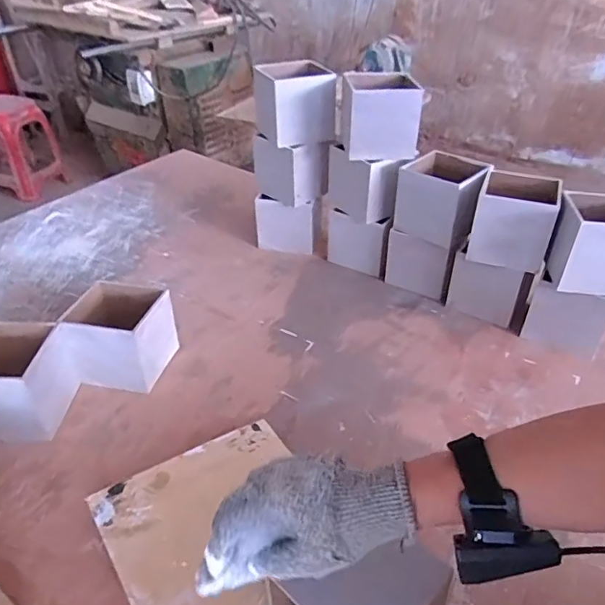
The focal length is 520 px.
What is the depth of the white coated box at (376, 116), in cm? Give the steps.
Edge pixels: (381, 72), (381, 160)
Physical size ≈ 14.6 cm
Size in pixels = 160 - 72 = 88 px
Distance from the camera = focal length × physical size / size in pixels = 520 × 14.6 / 88 = 86.3 cm
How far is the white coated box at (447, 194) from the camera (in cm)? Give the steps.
Edge pixels: (450, 154), (421, 240)
Physical size ≈ 15.2 cm
Size in pixels = √((450 - 421)² + (240 - 154)²) = 91 px
Distance from the camera = focal length × physical size / size in pixels = 520 × 15.2 / 91 = 86.9 cm
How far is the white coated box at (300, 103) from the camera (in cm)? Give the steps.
Edge pixels: (295, 60), (295, 147)
Physical size ≈ 15.4 cm
Size in pixels = 147 - 60 = 87 px
Distance from the camera = focal length × physical size / size in pixels = 520 × 15.4 / 87 = 92.0 cm
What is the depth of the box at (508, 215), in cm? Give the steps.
Edge pixels: (526, 174), (502, 267)
Physical size ≈ 15.2 cm
Size in pixels = √((526 - 502)² + (267 - 174)²) = 96 px
Distance from the camera = focal length × physical size / size in pixels = 520 × 15.2 / 96 = 82.3 cm
